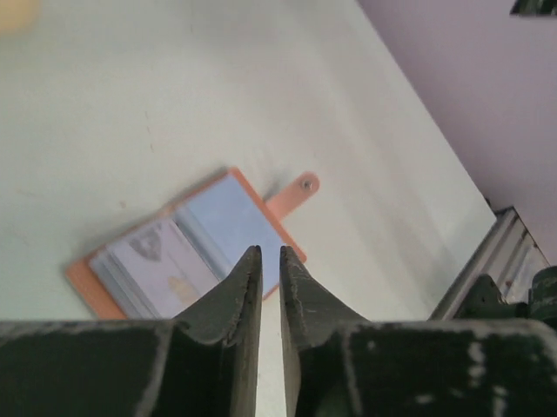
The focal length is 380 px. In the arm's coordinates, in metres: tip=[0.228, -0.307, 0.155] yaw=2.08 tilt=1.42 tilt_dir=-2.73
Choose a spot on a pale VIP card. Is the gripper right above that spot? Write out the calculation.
Pale VIP card: at (157, 258)
Spot straight below the gripper: (161, 321)
Error right in the picture: about -0.013 m
Error up in the picture: about 0.039 m
Picture right, in the arm's axes = (cos(yaw), sin(yaw)) = (cos(2.08), sin(2.08)) = (-0.487, 0.873)
Picture up, in the arm's axes = (-sin(yaw), cos(yaw)) = (-0.873, -0.487)
Move = error right * picture right + error up * picture up = -0.013 * (-0.487, 0.873) + 0.039 * (-0.873, -0.487) = (-0.028, -0.030) m
Goal = tip + move = (0.228, -0.307) + (-0.028, -0.030) = (0.200, -0.337) m
Length of the move = sqrt((-0.028)^2 + (-0.030)^2) = 0.041 m
Lined up (within 0.02 m)? 0.041 >= 0.02, so no
